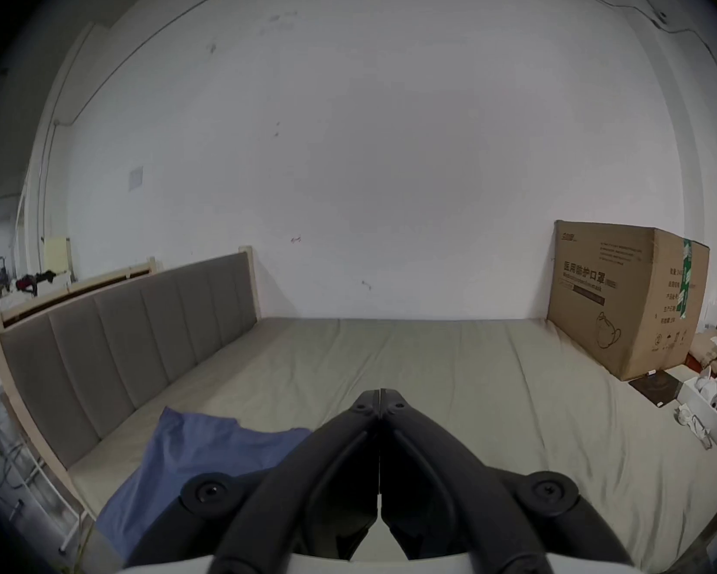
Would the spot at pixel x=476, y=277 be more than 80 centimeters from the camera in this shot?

Yep.

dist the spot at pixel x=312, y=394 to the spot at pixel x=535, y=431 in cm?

Roughly 57.1 centimeters.

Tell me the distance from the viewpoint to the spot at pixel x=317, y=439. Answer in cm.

Roughly 7.1 centimeters.

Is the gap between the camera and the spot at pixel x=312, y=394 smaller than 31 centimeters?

Nope.

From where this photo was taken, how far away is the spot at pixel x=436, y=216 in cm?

Roughly 101.5 centimeters.

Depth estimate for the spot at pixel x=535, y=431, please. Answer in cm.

Roughly 39.2 centimeters.

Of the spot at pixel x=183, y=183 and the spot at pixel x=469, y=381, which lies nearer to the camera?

The spot at pixel x=469, y=381.

